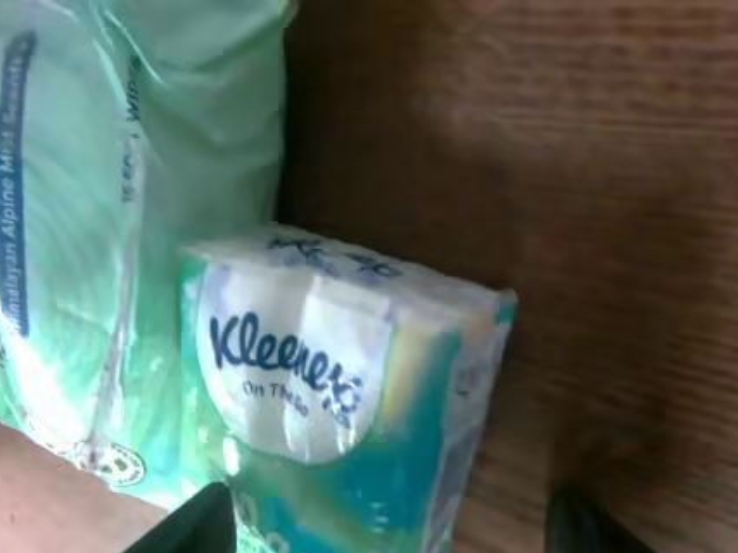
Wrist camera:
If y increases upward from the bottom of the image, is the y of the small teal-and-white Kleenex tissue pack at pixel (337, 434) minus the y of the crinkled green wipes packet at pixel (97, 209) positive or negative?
negative
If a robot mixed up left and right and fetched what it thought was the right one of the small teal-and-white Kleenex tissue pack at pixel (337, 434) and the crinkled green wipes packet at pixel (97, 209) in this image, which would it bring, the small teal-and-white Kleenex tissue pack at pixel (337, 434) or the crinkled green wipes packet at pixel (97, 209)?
the crinkled green wipes packet
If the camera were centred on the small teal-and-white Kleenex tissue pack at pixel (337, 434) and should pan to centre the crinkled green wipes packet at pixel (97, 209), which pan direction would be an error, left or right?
right
